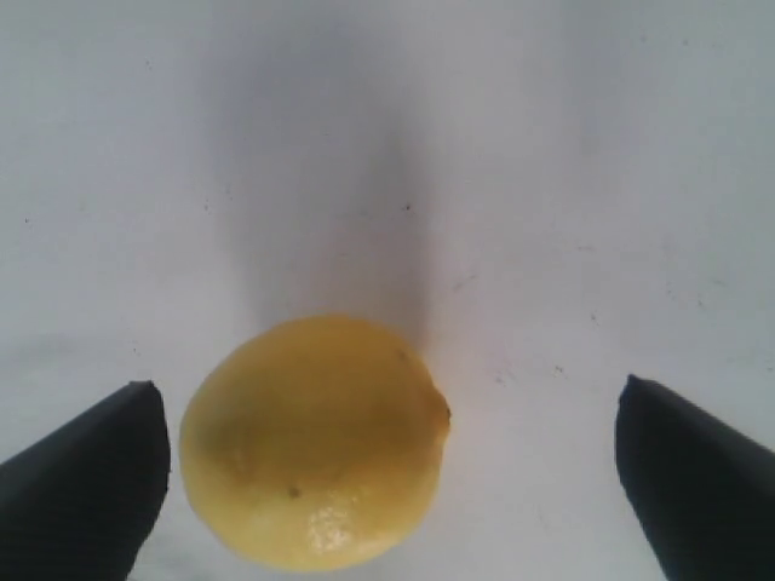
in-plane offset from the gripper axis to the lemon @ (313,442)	16 millimetres left and 4 millimetres down
